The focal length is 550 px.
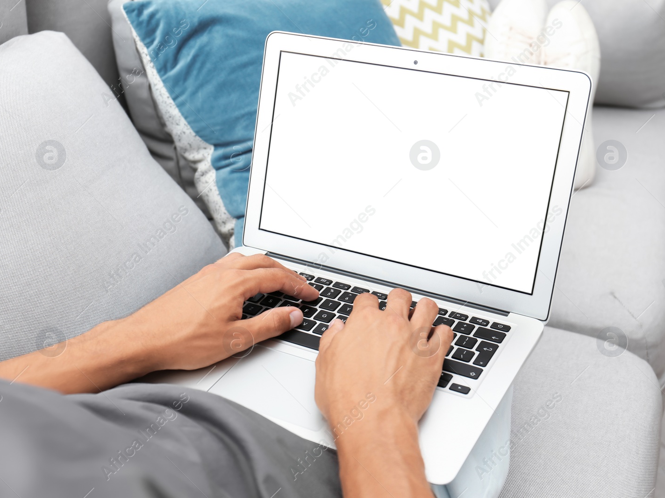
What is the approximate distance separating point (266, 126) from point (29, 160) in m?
0.32

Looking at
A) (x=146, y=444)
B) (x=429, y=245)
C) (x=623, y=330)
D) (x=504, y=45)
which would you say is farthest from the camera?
(x=504, y=45)

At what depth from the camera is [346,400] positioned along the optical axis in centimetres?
53

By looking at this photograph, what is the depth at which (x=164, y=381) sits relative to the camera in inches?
25.5

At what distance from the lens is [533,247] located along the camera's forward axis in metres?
0.68

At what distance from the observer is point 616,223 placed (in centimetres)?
111

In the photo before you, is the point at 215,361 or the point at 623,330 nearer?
the point at 215,361

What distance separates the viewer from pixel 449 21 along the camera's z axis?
1.23 m

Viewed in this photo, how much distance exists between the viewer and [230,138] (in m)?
0.98

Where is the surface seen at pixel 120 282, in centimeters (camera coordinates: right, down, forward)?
(-28, 4, 73)

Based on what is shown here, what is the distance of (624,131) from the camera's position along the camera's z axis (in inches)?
55.4

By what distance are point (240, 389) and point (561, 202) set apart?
44 centimetres

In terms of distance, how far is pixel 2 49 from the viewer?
78 centimetres

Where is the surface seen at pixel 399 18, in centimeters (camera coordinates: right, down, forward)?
(15, -51, 120)

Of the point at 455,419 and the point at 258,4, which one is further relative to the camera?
the point at 258,4

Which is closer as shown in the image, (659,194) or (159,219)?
(159,219)

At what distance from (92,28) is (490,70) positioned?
2.52ft

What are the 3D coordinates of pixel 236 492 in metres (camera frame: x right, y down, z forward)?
(-0.08, 0.19, 0.43)

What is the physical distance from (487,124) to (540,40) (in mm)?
603

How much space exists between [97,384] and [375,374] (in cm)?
31

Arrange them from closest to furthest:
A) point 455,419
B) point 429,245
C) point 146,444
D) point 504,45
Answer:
point 146,444, point 455,419, point 429,245, point 504,45

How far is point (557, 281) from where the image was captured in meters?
1.01

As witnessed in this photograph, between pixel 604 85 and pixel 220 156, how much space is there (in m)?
1.09
